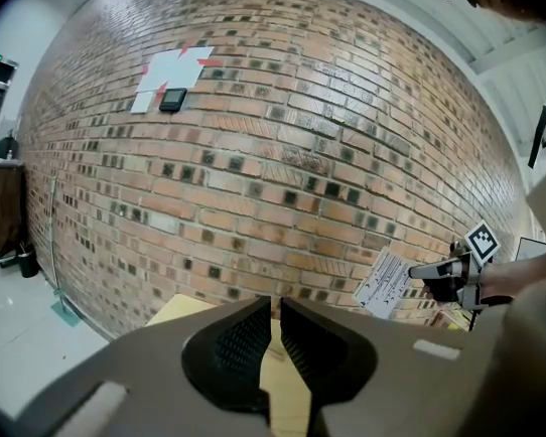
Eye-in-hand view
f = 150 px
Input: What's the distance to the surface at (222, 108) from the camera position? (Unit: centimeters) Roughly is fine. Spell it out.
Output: forty-one centimetres
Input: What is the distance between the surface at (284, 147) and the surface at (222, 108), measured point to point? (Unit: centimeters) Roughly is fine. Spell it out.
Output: twenty-four centimetres
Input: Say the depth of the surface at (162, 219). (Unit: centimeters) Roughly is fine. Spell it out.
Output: forty-six centimetres
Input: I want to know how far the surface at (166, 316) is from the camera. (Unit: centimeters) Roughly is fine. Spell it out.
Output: thirty-six centimetres
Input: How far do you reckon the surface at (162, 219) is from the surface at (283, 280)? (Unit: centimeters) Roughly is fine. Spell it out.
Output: forty-seven centimetres
